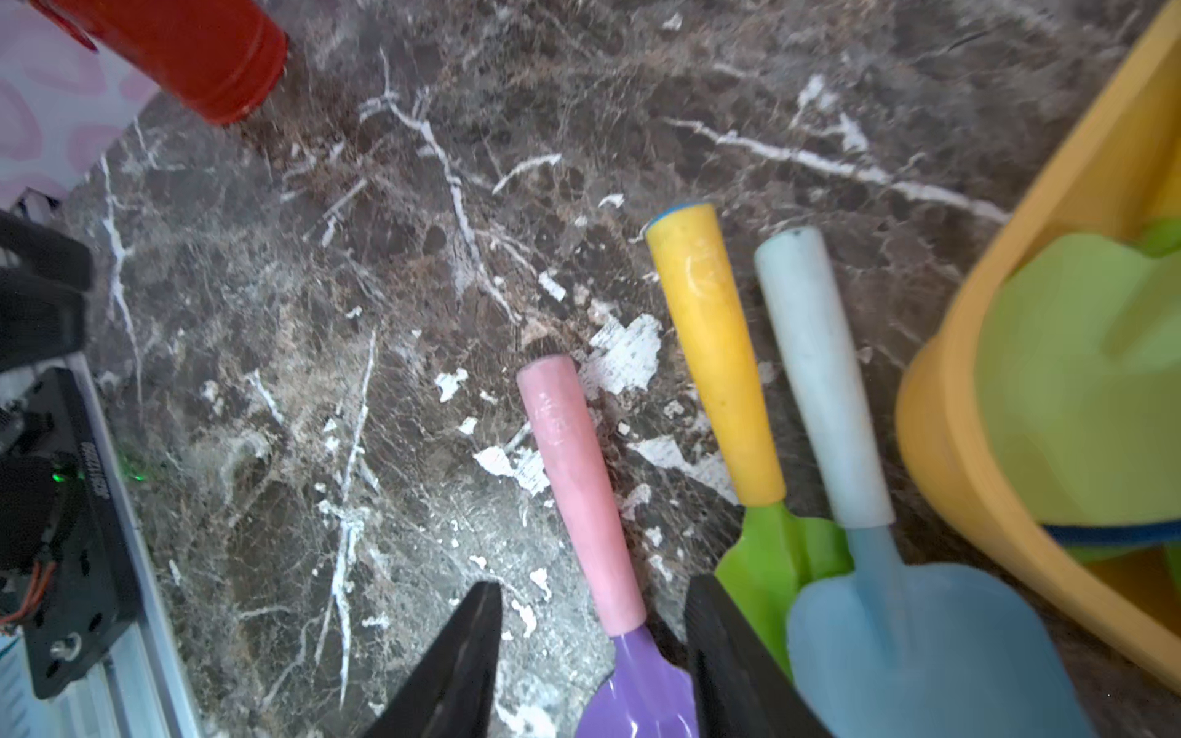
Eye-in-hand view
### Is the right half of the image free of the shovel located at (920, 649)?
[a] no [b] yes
a

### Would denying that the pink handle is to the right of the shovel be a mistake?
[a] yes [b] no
b

